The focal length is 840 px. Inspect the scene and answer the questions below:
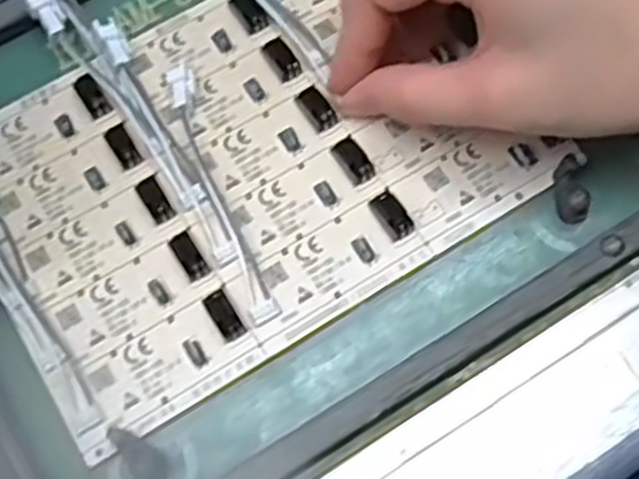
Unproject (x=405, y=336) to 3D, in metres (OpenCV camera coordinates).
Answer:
(0.028, 0.032, 0.276)

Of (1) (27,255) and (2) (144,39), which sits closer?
(1) (27,255)

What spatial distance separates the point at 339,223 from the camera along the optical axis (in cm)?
28.8

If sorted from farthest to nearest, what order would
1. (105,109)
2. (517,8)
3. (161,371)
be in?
(105,109) → (161,371) → (517,8)

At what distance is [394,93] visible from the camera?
0.907 feet

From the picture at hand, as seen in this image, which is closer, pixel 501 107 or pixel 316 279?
pixel 501 107

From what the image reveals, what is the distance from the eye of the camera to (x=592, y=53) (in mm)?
241

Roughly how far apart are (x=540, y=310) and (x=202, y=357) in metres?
0.110

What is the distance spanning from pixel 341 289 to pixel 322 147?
2.04 inches

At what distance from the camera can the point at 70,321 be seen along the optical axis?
0.278m

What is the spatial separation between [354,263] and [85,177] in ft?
0.325

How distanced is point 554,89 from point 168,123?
5.25 inches

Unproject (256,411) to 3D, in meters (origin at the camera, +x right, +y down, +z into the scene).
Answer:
(-0.020, 0.055, 0.267)

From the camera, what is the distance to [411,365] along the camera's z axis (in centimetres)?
26.4

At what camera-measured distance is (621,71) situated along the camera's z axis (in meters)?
0.243

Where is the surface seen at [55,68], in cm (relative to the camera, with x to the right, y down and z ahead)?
(-9.7, -6.3, 30.9)

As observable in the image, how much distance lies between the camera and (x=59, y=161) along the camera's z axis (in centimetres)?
29.8

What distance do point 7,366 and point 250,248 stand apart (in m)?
0.087

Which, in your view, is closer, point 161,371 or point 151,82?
point 161,371

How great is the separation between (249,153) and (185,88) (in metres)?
0.032

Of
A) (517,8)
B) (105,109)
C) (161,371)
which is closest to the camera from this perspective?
(517,8)

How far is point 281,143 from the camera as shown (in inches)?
11.76

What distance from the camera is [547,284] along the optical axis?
27.4cm
